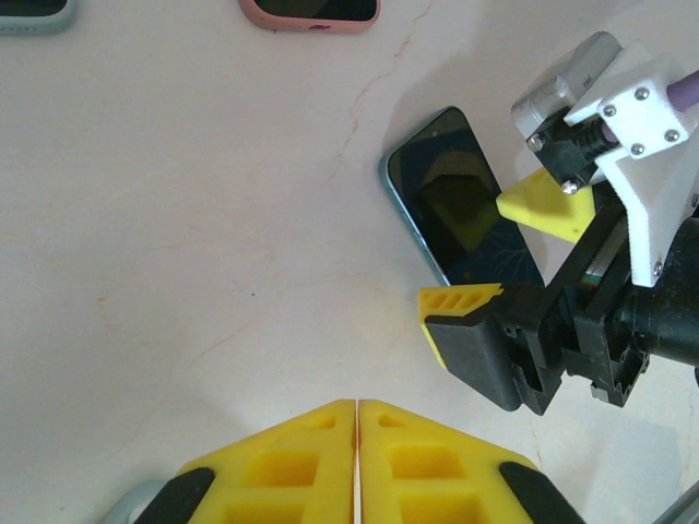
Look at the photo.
Q: From the camera's view, does the gripper sit left or right of the pink case near 270,22?
A: right
Q: Does a move to the right take the gripper away from the phone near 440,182?
A: no
Q: Assuming the pink case near 270,22 stays put, should the phone be carried down or up in the picture to reach it?
A: up
